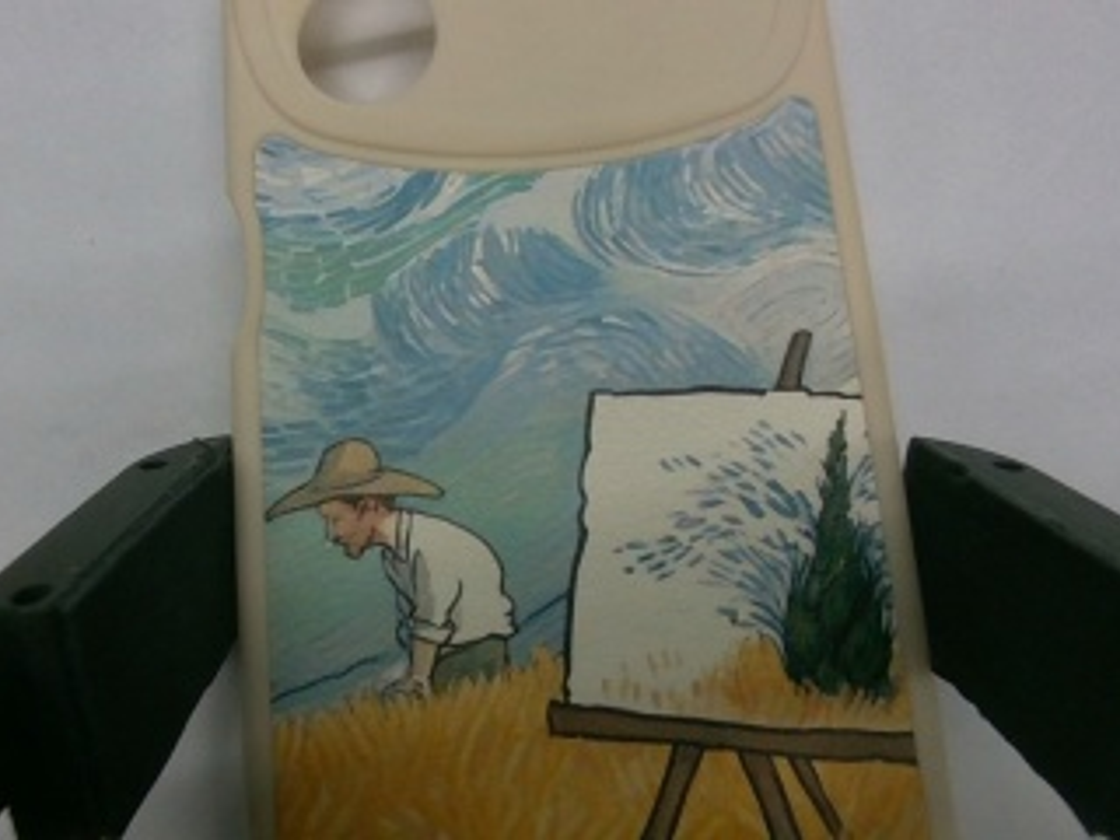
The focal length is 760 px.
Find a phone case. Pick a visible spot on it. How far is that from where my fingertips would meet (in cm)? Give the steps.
Where the fingertips would meet: at (573, 463), depth ≈ 11.2 cm
Phone case: at (582, 642), depth ≈ 7.7 cm
Ahead = object depth - fingertip depth = 7.7 - 11.2 = -3.5 cm
Right of the fingertips ≈ -0.2 cm
Down from the fingertips ≈ 1.6 cm
Straight-line distance = √(ahead² + right² + down²) = √((-3.5)² + (-0.2)² + 1.6²) = 3.9 cm
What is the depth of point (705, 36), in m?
0.09
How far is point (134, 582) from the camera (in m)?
0.06
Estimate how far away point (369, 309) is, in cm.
8.3
